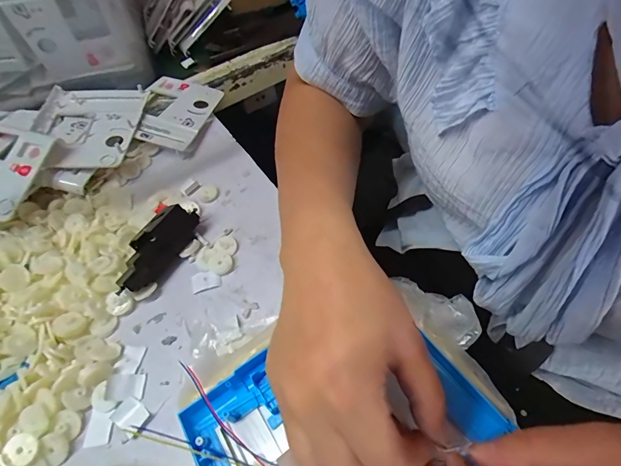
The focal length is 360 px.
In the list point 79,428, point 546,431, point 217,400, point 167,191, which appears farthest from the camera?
point 167,191

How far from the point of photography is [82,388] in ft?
0.948

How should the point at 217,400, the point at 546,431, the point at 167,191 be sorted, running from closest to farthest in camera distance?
the point at 546,431 < the point at 217,400 < the point at 167,191

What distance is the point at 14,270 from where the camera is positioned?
34.4 centimetres

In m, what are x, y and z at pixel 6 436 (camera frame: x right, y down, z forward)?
(-0.224, 0.150, 0.266)

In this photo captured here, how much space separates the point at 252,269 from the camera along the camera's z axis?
34.8cm

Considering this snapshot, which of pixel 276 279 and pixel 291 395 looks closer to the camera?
pixel 291 395

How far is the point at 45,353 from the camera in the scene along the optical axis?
0.296m

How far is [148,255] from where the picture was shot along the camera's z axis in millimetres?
341

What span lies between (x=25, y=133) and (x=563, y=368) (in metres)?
0.581

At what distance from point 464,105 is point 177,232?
27.6cm

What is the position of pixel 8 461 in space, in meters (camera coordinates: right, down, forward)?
(-0.214, 0.162, 0.256)

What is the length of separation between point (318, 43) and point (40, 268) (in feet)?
1.084

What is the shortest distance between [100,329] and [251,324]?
0.455 feet

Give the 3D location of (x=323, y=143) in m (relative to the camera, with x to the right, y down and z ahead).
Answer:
(0.010, -0.070, 0.283)

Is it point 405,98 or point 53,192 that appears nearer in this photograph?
point 405,98

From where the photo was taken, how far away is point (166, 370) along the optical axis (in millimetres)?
300

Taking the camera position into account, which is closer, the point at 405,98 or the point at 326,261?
the point at 326,261

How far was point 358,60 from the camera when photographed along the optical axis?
27.5 centimetres

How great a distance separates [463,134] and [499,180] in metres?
0.037

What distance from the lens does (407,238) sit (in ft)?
1.246

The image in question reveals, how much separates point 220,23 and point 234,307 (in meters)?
0.524

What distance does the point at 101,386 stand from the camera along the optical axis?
29.1cm
